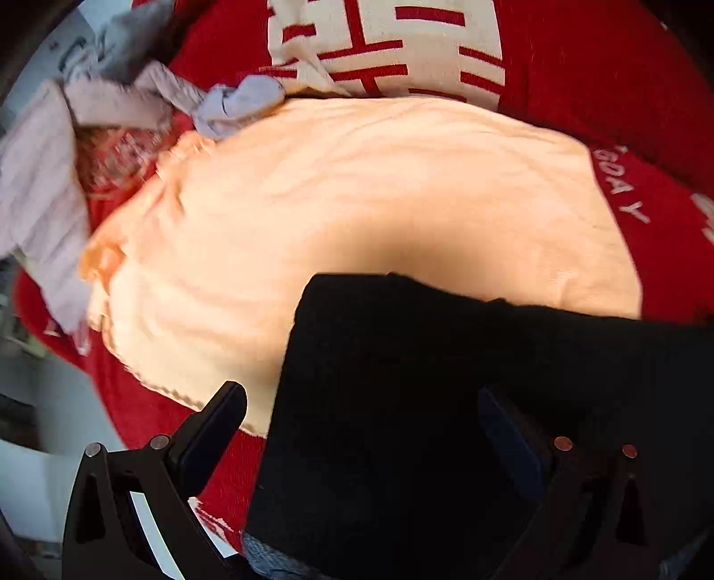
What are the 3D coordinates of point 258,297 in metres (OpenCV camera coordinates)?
(-0.066, -0.003, 0.172)

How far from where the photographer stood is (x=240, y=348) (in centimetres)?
16.1

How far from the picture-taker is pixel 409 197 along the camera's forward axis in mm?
192

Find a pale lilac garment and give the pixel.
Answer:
[40,191]

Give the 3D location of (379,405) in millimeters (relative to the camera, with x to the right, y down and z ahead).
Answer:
(9, 44, 112)

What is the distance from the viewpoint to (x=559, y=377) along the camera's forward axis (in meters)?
0.10

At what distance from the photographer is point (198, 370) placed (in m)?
0.16

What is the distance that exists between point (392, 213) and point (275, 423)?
0.505 feet

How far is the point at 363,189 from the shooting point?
20.1cm

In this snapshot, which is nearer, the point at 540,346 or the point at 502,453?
the point at 502,453

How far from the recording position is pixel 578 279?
0.445ft

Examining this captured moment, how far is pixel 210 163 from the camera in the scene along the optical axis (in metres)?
0.26

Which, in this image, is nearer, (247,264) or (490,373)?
(490,373)

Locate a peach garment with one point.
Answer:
[357,201]

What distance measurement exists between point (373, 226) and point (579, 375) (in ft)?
0.52

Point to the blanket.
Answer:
(155, 410)

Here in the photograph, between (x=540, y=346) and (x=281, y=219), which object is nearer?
(x=540, y=346)

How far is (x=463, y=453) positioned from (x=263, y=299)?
145 millimetres

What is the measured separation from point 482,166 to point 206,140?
0.35m

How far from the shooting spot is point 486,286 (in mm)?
152
